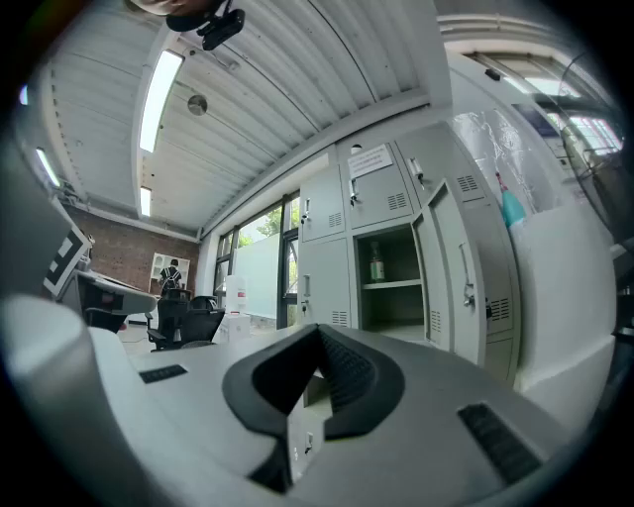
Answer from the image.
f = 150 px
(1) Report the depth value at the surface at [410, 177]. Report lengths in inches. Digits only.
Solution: 20.9
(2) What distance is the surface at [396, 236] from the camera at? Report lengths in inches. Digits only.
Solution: 25.4
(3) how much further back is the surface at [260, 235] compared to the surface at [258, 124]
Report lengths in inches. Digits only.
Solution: 50.0
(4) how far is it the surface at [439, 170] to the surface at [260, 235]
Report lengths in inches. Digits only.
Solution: 104.7
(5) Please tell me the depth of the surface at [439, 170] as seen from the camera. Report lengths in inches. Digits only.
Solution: 18.0
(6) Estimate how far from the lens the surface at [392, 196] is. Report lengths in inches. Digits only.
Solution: 22.2
